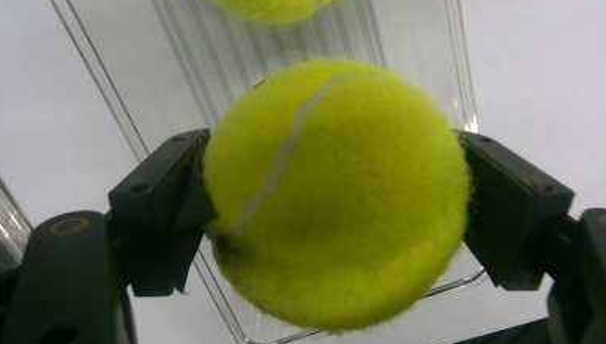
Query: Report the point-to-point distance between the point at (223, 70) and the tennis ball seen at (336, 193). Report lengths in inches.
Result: 4.2
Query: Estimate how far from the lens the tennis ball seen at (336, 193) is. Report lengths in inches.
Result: 2.9
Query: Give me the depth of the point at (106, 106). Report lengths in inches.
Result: 6.2
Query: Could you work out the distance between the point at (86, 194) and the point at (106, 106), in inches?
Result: 1.7
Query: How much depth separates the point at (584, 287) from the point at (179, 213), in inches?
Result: 0.8
